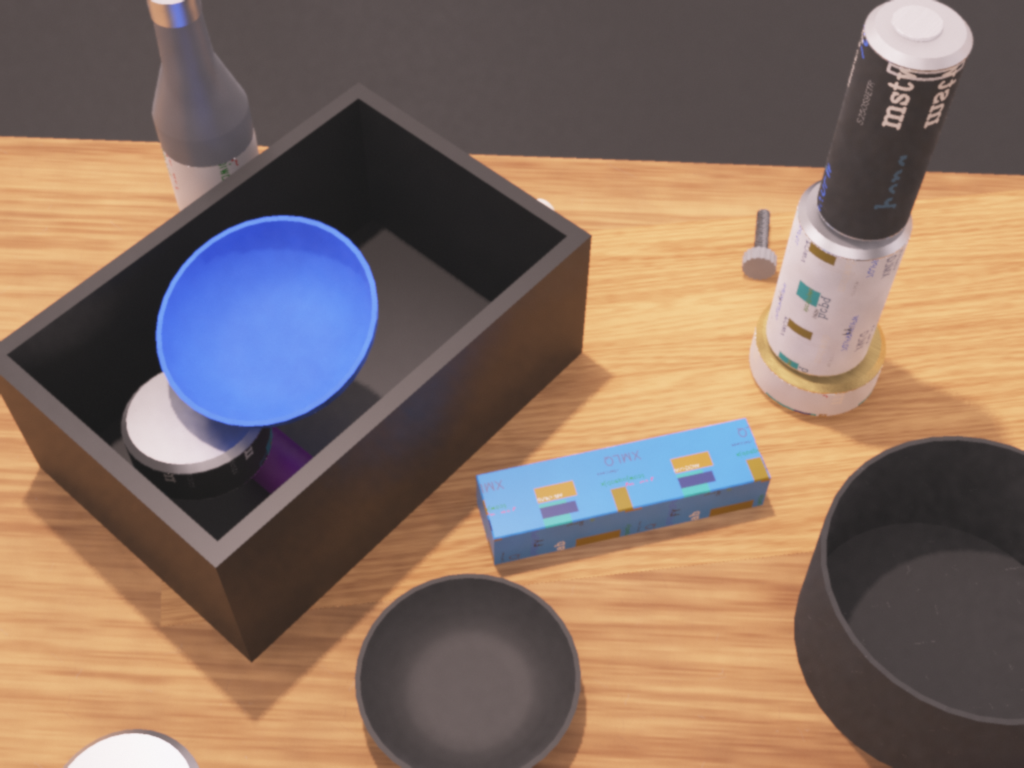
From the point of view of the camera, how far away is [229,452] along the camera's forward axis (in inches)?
30.58

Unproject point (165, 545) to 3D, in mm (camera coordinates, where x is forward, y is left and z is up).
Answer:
(737, 190, -88)

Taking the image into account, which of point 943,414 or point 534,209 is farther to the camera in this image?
point 943,414

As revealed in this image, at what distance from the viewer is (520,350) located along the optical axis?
0.83 metres

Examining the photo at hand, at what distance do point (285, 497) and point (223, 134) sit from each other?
0.842ft

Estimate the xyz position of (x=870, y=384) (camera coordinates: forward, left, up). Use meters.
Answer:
(0.868, -0.231, 0.000)

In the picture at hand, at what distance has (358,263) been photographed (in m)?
0.79

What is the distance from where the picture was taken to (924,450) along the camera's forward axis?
2.514 ft

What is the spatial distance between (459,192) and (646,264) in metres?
0.16

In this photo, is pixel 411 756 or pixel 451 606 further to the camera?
pixel 451 606

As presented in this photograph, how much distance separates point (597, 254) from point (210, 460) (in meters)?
0.33

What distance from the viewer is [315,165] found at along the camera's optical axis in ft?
2.90

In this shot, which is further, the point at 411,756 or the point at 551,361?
the point at 551,361

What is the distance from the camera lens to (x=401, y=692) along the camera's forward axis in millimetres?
766

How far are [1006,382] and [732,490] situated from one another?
0.732 ft

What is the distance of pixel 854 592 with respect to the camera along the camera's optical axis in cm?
80.6

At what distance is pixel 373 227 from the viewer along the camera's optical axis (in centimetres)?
97.1
